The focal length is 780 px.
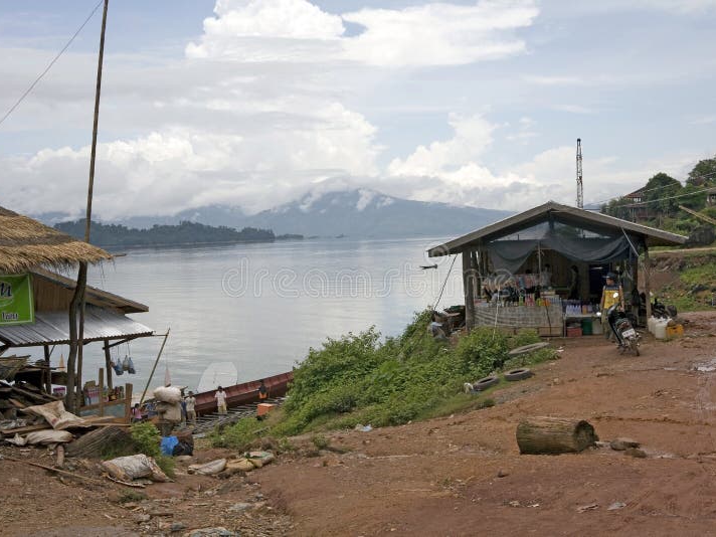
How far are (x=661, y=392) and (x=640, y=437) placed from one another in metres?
2.75

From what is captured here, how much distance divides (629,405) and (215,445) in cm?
785

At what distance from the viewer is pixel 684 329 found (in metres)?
18.5

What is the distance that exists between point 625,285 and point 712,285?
19.1 meters

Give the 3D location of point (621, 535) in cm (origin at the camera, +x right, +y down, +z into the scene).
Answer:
(209, 211, 612)

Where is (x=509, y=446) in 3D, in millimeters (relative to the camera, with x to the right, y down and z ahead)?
(1993, 2351, 10219)

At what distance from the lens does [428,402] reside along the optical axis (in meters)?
14.9

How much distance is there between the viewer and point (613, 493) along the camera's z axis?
7124mm

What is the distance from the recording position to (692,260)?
42812 mm

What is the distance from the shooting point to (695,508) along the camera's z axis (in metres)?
6.52

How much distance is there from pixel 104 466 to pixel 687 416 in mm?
7661

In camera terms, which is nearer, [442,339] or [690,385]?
[690,385]

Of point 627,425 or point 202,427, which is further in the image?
point 202,427

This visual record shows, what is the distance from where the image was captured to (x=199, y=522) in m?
8.37

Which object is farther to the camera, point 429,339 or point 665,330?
point 429,339

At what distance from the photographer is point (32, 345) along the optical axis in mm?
13754

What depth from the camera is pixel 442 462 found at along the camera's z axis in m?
9.88

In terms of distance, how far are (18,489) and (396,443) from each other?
536cm

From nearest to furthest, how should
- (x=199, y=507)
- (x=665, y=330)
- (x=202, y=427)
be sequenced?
(x=199, y=507) < (x=665, y=330) < (x=202, y=427)

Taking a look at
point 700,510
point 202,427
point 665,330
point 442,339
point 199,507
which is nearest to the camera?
point 700,510

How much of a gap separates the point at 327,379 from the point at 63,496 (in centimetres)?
1204

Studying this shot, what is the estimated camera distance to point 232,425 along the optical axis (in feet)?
70.8

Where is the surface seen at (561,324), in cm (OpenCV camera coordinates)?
(495, 136, 1884)
